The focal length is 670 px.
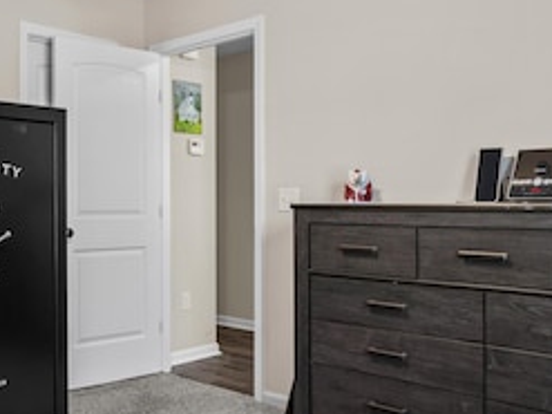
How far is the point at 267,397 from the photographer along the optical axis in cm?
378

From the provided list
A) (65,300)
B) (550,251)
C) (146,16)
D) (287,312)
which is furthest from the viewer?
(146,16)

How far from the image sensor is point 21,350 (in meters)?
2.93

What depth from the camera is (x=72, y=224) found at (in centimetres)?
379

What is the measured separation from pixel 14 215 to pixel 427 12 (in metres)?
2.13

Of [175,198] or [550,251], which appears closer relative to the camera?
[550,251]

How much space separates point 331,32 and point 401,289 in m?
1.45

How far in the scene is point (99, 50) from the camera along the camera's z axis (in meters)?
3.96

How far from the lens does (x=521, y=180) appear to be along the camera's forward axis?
9.72 feet

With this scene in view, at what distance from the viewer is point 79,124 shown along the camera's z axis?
3.84 m

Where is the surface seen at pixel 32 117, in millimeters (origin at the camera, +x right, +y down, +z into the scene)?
(-1164, -430, 3029)

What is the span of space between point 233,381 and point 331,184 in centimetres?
146

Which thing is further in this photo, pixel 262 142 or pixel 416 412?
pixel 262 142

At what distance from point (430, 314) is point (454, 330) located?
105mm

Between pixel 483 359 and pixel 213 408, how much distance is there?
1506 millimetres

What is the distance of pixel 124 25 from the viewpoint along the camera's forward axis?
4.35m

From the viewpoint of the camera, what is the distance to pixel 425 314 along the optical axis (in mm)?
2822

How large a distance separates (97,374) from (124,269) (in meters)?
0.66

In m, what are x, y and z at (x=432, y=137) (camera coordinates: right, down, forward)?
(0.67, -0.31, 3.30)

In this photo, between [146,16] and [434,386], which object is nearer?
[434,386]

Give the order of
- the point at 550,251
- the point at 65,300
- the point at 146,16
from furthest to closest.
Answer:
the point at 146,16 > the point at 65,300 > the point at 550,251

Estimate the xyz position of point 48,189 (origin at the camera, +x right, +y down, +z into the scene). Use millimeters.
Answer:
(-1111, -87, 3104)

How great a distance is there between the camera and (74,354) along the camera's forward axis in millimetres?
3763
